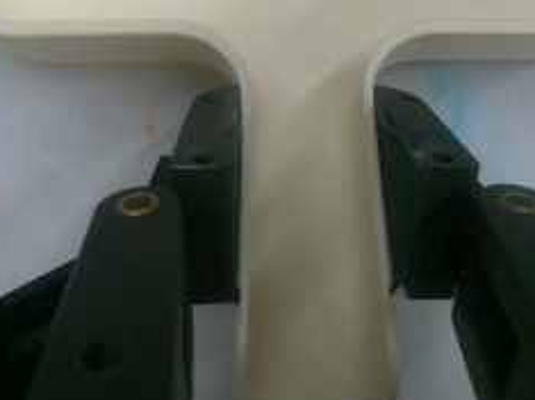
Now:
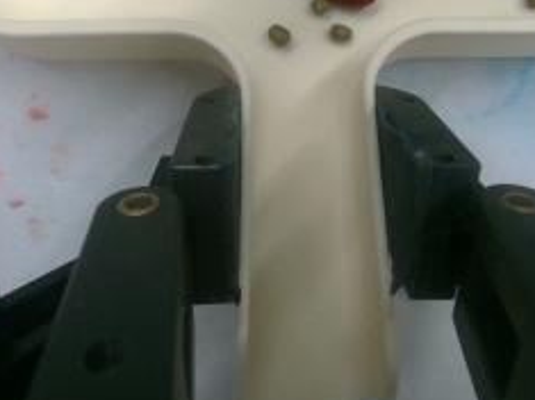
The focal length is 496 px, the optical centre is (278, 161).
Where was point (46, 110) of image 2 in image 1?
out of view
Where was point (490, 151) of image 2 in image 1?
hidden
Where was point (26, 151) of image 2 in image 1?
out of view
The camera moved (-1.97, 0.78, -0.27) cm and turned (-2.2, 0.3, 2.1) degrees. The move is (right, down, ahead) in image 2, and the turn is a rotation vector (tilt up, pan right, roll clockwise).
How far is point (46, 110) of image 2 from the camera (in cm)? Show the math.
In image 1: out of view, so can't triangulate
Estimated depth ≈ 11.6 cm
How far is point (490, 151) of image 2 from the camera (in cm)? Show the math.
In image 1: hidden, so can't triangulate
Estimated depth ≈ 11.5 cm
